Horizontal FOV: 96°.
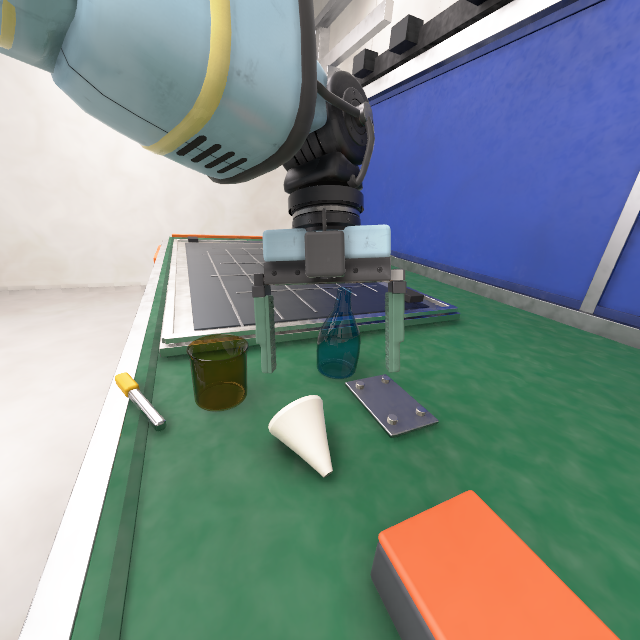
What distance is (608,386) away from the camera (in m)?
0.635

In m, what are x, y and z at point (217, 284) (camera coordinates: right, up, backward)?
(-0.370, 0.128, -1.038)

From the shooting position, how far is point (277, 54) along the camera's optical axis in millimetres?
146

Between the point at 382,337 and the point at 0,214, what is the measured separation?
4.398 m

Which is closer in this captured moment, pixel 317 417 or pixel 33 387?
pixel 317 417

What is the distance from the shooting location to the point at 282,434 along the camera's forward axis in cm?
38.5

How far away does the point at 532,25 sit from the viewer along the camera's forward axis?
1.054 m

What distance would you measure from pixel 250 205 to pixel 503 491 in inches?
168.17

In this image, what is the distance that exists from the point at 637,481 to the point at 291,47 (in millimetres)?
641

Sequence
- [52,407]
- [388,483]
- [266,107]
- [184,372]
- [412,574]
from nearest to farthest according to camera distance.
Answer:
[266,107], [412,574], [388,483], [184,372], [52,407]

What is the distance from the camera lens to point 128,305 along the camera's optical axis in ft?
10.345

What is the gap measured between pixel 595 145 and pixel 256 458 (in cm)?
135.4

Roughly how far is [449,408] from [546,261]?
3.046 feet

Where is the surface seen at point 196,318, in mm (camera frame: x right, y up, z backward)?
(-318, 4, -739)

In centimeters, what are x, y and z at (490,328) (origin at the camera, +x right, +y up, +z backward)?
(54.4, -2.7, -91.5)

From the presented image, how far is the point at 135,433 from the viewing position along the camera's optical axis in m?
0.418

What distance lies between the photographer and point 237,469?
1.228ft

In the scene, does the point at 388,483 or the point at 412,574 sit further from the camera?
the point at 388,483

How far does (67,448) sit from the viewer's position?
4.548 feet

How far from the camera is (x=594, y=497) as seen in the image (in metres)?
0.374

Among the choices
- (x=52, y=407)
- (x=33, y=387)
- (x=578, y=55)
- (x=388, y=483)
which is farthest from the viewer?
(x=33, y=387)

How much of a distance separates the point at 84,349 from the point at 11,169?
2.365 meters

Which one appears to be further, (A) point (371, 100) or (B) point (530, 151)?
(A) point (371, 100)
